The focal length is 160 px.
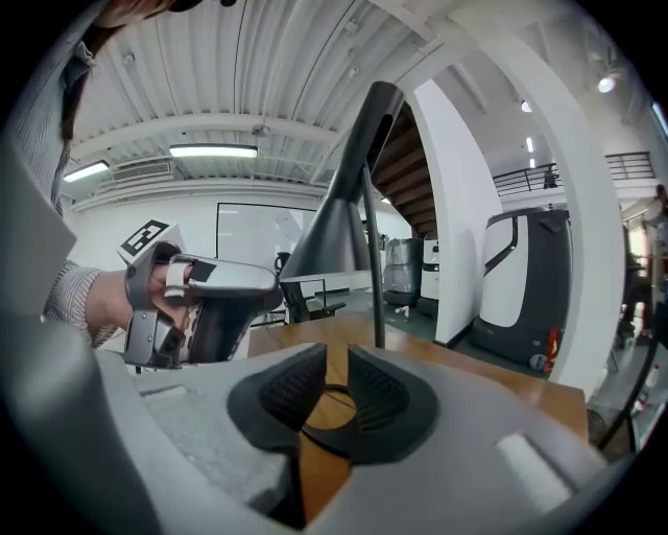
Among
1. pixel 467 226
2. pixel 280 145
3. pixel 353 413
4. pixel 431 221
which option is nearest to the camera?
pixel 353 413

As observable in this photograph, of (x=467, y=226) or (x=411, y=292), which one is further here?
(x=411, y=292)

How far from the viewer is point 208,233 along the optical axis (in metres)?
2.479

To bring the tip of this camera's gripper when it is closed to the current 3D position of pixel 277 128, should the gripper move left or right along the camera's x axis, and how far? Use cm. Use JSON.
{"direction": "left", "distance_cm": 71.3}

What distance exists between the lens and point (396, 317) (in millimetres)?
1970

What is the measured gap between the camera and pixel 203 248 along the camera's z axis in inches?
95.83

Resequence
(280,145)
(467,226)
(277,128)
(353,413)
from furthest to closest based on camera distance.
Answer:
1. (280,145)
2. (277,128)
3. (467,226)
4. (353,413)

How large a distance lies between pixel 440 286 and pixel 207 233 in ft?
11.821

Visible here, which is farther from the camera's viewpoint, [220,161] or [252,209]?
[220,161]

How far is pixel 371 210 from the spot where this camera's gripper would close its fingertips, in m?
0.140

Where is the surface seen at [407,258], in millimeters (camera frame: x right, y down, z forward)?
(1106, -130, 2286)

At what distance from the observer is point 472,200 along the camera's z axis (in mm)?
1247

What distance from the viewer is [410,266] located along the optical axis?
226.6 centimetres

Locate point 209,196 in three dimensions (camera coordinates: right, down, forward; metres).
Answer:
(-2.476, -1.378, 2.454)

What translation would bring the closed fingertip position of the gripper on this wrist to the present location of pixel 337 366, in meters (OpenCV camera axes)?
(0.014, 0.248, 0.325)

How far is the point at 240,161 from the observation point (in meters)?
2.241

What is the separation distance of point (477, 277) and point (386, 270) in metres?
1.490

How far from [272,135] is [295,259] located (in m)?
2.623

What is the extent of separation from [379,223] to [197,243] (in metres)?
4.380

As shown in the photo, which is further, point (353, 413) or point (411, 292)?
point (411, 292)

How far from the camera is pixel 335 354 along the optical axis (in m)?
0.496

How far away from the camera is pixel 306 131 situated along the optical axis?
1.663 m

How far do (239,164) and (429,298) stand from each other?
3.748 metres

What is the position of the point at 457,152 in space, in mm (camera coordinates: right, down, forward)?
(1294, -1219, 1192)

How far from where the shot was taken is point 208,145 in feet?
4.377

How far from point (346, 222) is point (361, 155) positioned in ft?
0.270

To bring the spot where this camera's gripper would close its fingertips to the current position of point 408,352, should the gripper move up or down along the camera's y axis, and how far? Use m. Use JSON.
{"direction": "down", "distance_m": 0.238}
